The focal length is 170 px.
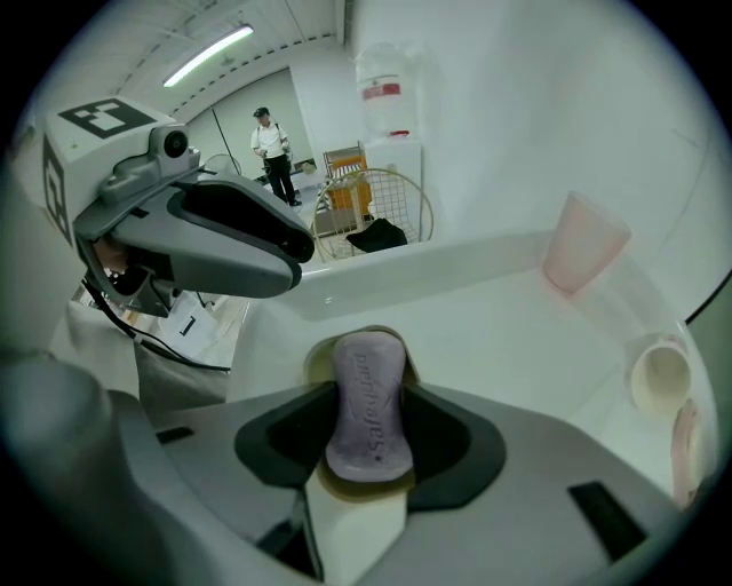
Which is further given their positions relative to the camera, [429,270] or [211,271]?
[429,270]

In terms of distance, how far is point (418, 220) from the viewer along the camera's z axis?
99.6cm

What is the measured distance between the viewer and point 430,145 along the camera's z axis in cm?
62.4

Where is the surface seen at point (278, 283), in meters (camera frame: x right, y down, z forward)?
(-0.044, -0.007, 0.080)

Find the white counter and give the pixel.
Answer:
(480, 331)

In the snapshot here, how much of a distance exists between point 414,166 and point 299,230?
96.9cm

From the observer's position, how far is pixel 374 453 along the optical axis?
7.4 cm

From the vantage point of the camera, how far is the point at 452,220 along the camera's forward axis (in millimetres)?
662

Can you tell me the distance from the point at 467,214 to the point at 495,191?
0.18 meters

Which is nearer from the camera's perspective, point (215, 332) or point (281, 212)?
point (281, 212)

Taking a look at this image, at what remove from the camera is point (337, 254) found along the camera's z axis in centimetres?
160.0

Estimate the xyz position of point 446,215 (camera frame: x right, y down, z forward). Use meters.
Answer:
(0.357, -0.367, 0.699)

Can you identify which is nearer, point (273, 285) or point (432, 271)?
point (273, 285)

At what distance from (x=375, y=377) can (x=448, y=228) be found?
0.80 meters

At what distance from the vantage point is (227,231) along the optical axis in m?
0.07

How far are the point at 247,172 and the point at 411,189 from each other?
4.03 m

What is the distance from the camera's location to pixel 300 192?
3261 millimetres

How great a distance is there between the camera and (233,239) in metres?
0.07
